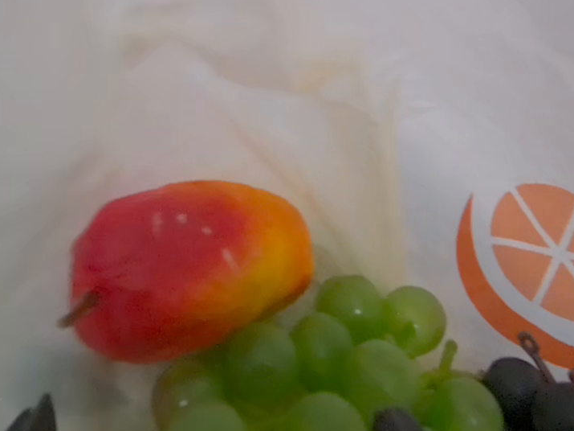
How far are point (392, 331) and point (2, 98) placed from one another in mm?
154

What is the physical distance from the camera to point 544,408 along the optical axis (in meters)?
0.17

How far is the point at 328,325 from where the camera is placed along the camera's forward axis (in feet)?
0.51

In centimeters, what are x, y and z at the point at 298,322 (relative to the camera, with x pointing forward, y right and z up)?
(15.5, 0.2, -2.6)

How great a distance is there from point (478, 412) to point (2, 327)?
5.15 inches

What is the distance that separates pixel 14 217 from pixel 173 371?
0.232 ft

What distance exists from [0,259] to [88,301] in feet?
0.15

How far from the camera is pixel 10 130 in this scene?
18.1cm

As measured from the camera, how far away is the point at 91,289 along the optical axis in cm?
13.2

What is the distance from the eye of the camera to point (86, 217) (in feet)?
0.57

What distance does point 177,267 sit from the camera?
0.13 meters

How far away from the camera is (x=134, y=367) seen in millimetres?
156

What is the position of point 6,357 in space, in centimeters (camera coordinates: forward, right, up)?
(14.3, -7.6, -3.5)

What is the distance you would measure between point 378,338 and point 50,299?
95 millimetres

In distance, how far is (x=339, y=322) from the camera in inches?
6.22

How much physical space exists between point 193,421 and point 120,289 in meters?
0.03

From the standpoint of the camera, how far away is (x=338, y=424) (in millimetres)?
130

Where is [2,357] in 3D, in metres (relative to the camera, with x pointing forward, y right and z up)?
(0.142, -0.077, -0.035)
